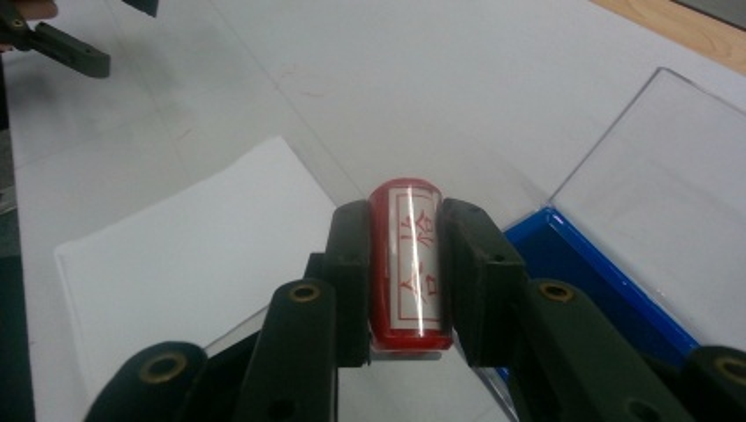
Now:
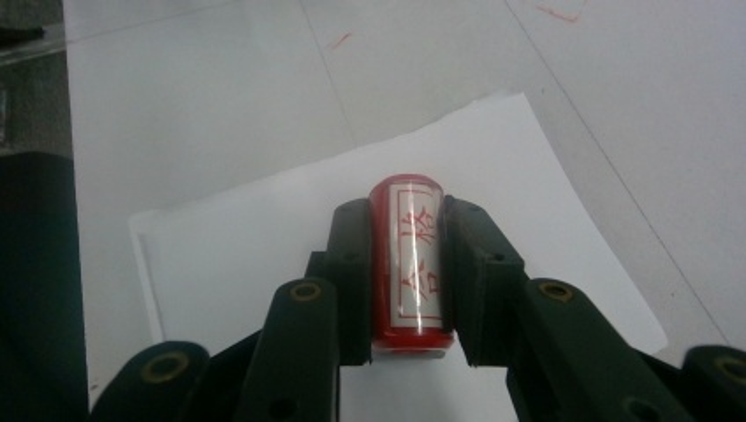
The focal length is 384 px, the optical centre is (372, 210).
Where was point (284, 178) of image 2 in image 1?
[149, 210]
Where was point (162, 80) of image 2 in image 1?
[77, 175]
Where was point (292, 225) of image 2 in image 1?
[153, 232]
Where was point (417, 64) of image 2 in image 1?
[230, 136]
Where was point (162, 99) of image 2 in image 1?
[77, 185]
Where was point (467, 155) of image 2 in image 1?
[251, 175]
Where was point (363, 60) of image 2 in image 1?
[198, 141]
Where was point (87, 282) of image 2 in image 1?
[29, 289]
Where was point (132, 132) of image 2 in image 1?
[58, 206]
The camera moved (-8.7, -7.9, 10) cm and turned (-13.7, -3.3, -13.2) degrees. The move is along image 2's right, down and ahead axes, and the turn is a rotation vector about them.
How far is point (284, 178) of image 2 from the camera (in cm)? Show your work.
In image 1: (149, 210)
Lens distortion: small
With the camera's turn undone = (149, 210) rotated by (13.7, 3.3, 13.2) degrees = (185, 69)
Disparity in y = 69 − 178 = -109 px
Pixels from centre = 69 − 210 = -141 px
Depth = (focal length × move down − pixels from centre × move ahead) / disparity = (384 × (-7.9) − (-141) × 10) / (-109) = (-3033.6 − (-1410)) / (-109) = -1623.6 / (-109) = 14.9 cm
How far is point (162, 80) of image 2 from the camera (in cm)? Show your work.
In image 1: (77, 175)
Lens distortion: small
With the camera's turn undone = (77, 175) rotated by (13.7, 3.3, 13.2) degrees = (118, 15)
Disparity in y = 15 − 80 = -65 px
Pixels from centre = 15 − 210 = -195 px
Depth = (focal length × move down − pixels from centre × move ahead) / disparity = (384 × (-7.9) − (-195) × 10) / (-65) = (-3033.6 − (-1950)) / (-65) = -1083.6 / (-65) = 16.7 cm
